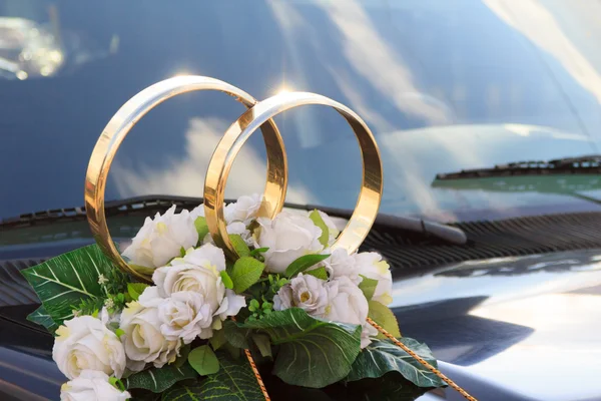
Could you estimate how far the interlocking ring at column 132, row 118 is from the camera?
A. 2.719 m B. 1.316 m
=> B
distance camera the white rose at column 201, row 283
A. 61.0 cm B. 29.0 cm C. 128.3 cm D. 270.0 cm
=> C
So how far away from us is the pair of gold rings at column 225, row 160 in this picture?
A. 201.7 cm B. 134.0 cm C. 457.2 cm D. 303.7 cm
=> B
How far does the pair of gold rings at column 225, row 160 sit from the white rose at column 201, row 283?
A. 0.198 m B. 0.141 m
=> B
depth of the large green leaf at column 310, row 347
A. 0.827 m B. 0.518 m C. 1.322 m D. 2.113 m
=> C
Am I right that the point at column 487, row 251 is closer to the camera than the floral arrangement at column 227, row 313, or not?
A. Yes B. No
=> B
